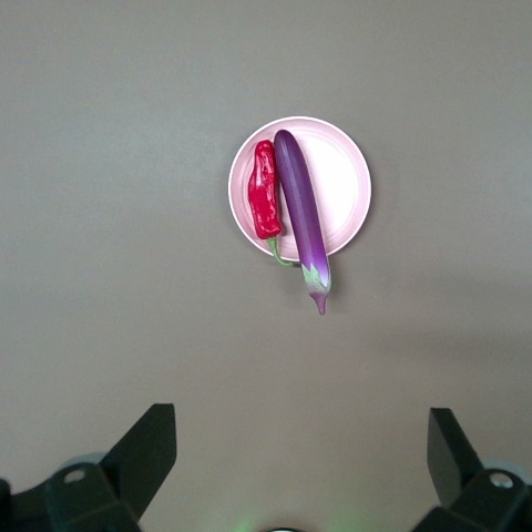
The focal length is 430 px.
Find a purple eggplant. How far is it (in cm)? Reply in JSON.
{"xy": [295, 177], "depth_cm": 56.8}
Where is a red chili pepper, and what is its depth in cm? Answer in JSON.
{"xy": [263, 194], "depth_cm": 58.3}
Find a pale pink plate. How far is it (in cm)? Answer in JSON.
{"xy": [337, 165], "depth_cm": 60.7}
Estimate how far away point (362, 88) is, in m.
0.60
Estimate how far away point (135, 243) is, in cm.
63.9
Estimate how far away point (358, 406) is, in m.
0.66
